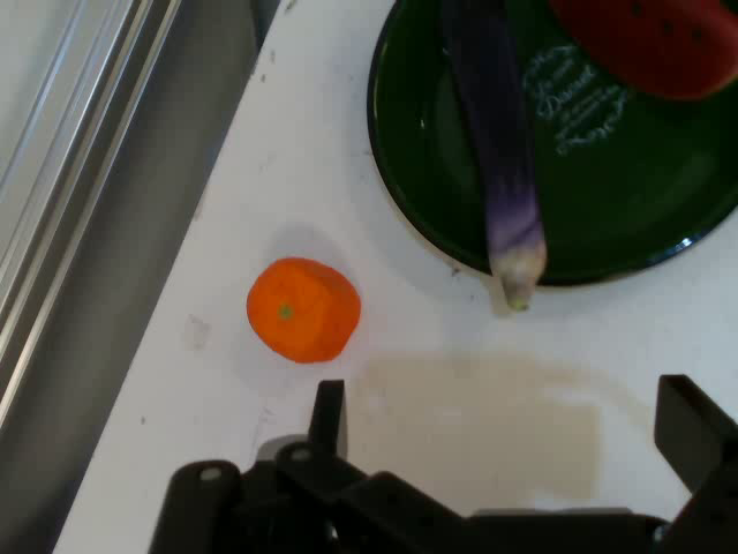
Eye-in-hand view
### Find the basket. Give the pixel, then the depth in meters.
I can't spot any basket.

### Give the pixel coordinates of the eggplant.
(499, 149)

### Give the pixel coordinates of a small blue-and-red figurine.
No small blue-and-red figurine in view, so I can't say.

### Point to the orange fruit, then give the depth in meters.
(302, 311), 0.40 meters

